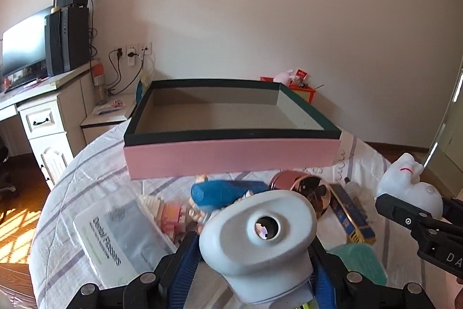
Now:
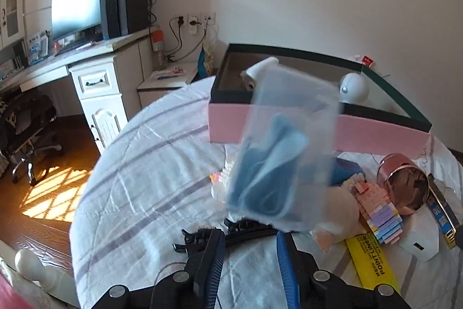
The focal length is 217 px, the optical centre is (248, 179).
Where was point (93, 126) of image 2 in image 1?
[42, 166]
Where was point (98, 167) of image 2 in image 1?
[45, 209]
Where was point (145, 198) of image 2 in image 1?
[81, 233]
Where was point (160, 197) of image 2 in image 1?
hidden
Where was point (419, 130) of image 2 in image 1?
[332, 139]
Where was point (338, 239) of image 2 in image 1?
hidden
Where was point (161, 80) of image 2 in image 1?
[102, 115]
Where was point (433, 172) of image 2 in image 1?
[350, 175]
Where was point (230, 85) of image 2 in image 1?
[149, 124]
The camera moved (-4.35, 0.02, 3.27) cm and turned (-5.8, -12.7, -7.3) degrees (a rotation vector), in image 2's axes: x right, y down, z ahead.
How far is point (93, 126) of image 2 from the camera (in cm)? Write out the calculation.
In image 1: (42, 166)
Lens distortion: too large to triangulate
Estimated depth ≈ 94.5 cm
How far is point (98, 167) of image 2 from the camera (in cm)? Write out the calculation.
In image 1: (45, 209)
Lens distortion: too large to triangulate
Estimated depth ≈ 18.4 cm
